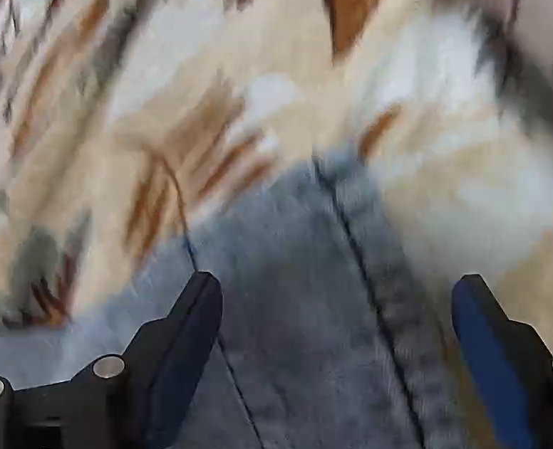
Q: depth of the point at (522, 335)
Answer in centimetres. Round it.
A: 8 centimetres.
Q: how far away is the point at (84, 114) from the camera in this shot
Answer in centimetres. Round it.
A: 28 centimetres.
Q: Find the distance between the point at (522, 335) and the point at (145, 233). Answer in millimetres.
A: approx 172 millimetres
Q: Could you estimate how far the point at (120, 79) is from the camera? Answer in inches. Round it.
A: Roughly 11 inches from the viewpoint.
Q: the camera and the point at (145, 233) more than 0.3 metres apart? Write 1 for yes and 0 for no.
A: 0
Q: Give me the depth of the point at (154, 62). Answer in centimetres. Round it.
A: The camera is 26 centimetres from the point at (154, 62).
